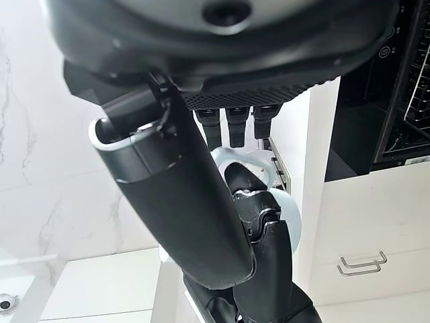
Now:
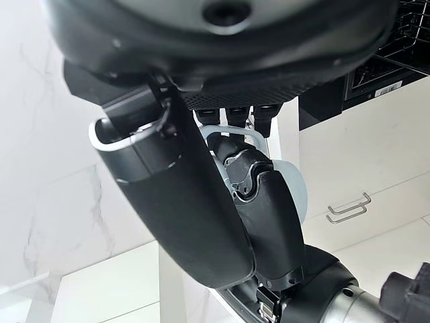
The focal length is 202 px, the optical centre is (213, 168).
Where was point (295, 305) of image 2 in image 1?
out of view
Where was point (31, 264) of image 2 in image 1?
[43, 243]
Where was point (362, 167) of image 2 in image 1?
[382, 227]
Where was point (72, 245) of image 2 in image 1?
[84, 234]
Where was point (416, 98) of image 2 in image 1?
out of view
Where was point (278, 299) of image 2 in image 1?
out of view
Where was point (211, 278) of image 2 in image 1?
on the gripper
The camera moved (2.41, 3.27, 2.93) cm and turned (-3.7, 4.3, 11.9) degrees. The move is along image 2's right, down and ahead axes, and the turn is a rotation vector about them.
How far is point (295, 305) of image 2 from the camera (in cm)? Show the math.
Same point in image 1: out of view, so can't triangulate
Estimated depth: about 14.0 cm
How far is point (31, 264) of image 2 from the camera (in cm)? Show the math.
Same point in image 1: (43, 243)
Lens distortion: small
Corrected for the turn = (43, 243) rotated by (3.7, -4.3, -11.9) degrees = (40, 269)
Disparity in x = 40 - 31 = 9 px, too small to triangulate
Estimated depth: about 95.3 cm
